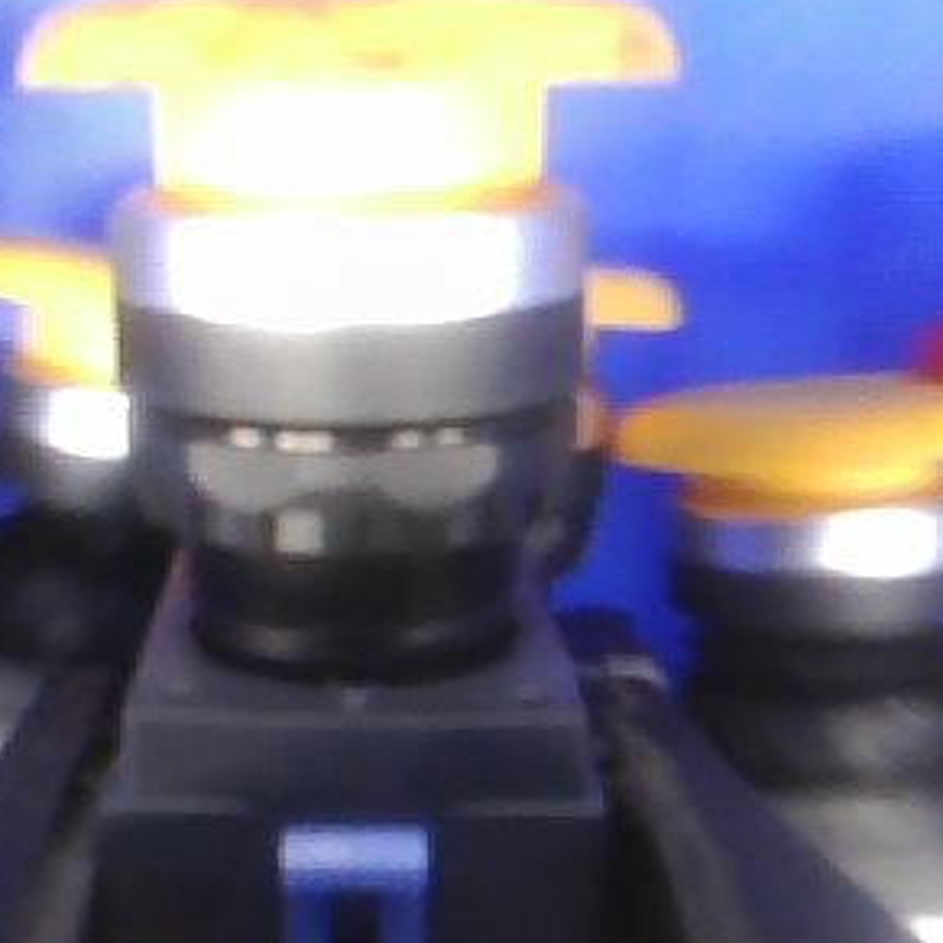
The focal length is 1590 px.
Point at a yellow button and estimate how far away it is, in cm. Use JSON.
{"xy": [789, 445], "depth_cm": 14.5}
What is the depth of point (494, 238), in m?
0.094
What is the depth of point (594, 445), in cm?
15.3
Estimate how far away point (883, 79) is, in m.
0.172
